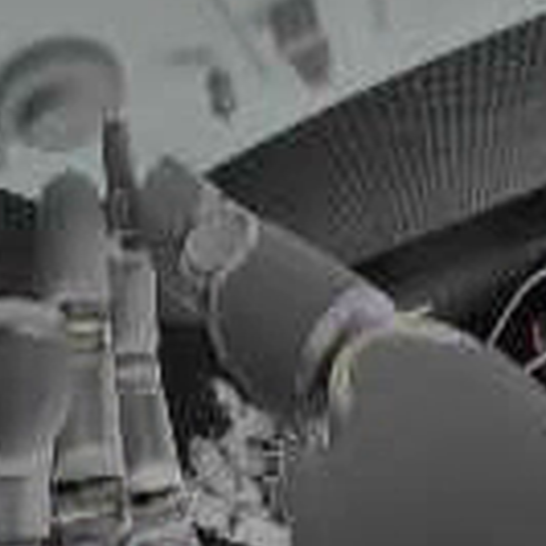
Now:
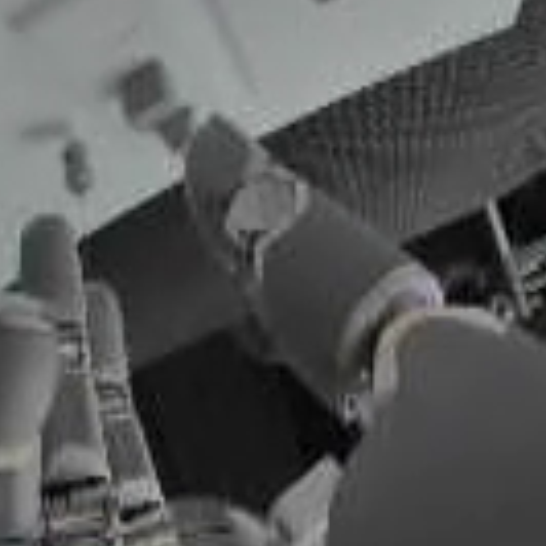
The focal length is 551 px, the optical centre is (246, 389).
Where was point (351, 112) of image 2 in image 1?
[466, 64]
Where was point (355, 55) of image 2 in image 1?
[478, 6]
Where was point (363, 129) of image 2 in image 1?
[474, 82]
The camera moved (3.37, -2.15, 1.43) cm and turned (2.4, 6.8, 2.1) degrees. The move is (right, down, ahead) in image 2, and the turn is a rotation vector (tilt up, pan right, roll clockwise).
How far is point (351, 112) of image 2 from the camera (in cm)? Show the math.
Match in image 1: (466, 64)
Lens distortion: too large to triangulate
Depth ~ 34.5 cm
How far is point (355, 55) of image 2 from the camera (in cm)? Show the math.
Match in image 1: (478, 6)
Lens distortion: too large to triangulate
Depth ~ 27.4 cm
